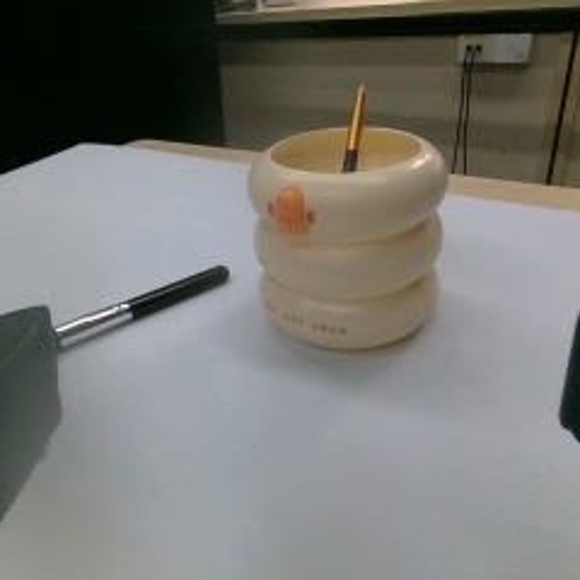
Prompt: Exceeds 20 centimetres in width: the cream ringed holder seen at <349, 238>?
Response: No

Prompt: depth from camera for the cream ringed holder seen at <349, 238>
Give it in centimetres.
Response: 24.5 centimetres

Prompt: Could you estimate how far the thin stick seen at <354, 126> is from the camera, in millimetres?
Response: 300 millimetres

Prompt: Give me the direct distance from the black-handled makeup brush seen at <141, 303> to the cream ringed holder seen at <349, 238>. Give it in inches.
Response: 5.9 inches

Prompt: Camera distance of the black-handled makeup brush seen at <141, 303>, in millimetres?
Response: 333 millimetres

